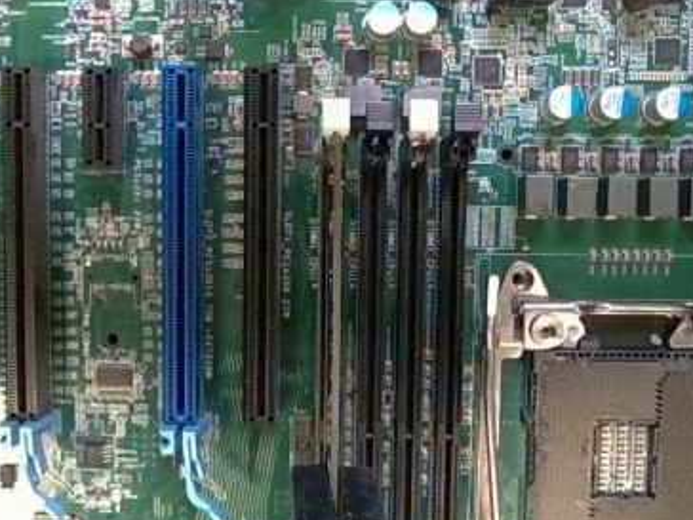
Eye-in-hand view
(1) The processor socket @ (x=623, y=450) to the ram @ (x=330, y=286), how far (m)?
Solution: 0.088 m
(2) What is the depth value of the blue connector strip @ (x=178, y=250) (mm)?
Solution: 186 mm
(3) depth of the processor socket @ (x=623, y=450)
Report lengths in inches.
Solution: 8.0 in
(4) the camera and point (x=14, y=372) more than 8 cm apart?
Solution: yes
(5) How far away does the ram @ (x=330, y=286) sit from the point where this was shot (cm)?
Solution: 19.3 cm
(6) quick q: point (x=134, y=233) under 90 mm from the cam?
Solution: no
